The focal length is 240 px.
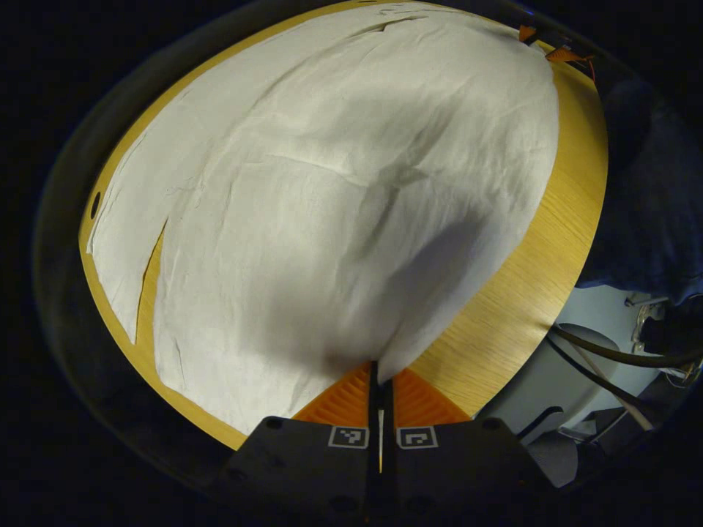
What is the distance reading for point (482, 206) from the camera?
0.455ft

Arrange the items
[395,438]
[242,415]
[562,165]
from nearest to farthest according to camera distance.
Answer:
[395,438]
[562,165]
[242,415]

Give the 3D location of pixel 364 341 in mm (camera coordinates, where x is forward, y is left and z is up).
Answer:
(156, -8, -62)

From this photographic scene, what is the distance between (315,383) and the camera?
0.535ft

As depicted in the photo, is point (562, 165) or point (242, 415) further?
point (242, 415)

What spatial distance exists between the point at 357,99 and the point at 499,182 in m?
0.136

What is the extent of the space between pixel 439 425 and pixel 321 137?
20.8 centimetres

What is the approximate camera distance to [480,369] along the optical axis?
0.147 m

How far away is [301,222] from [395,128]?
4.17 inches

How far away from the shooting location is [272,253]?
0.528 feet

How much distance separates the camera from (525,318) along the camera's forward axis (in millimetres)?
140

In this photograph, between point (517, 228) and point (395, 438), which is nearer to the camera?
point (395, 438)

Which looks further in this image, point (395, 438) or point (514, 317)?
point (514, 317)

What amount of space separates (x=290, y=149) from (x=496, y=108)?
0.586 ft

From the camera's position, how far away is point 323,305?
0.158 metres

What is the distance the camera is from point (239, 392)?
175 millimetres

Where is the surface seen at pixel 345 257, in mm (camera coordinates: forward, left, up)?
(155, 4, 5)

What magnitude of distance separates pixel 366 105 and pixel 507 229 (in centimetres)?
15.5

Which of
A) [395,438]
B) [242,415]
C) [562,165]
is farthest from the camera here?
[242,415]

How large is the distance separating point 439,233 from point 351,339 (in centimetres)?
10.2

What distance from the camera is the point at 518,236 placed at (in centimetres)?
13.8

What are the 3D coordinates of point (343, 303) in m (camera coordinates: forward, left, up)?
(0.156, 0.006, -0.031)

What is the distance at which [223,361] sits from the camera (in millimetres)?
174
